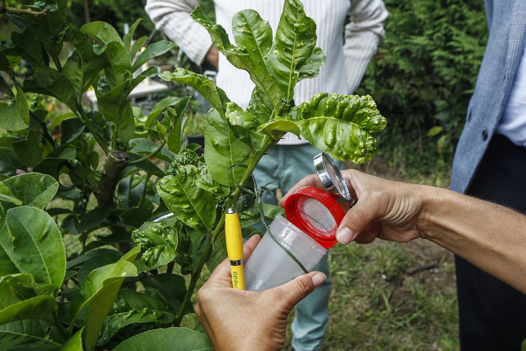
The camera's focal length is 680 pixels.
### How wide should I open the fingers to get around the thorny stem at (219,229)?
approximately 0.7 centimetres

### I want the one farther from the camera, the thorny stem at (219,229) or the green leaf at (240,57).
the thorny stem

